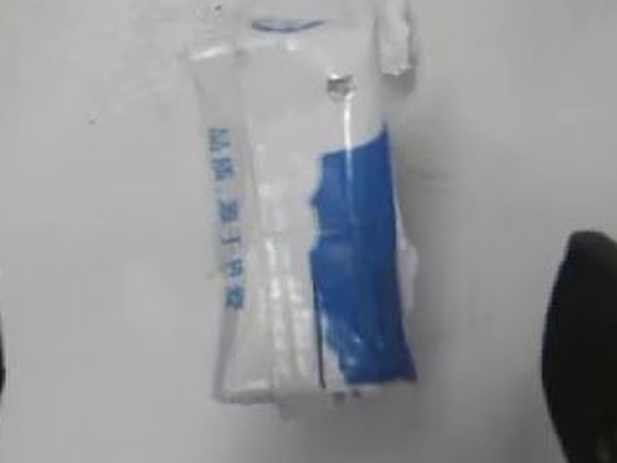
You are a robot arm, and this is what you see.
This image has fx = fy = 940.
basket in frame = N
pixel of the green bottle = Not in this picture
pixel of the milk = <302, 254>
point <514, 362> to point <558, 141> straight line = 61 mm
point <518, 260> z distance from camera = 260 mm
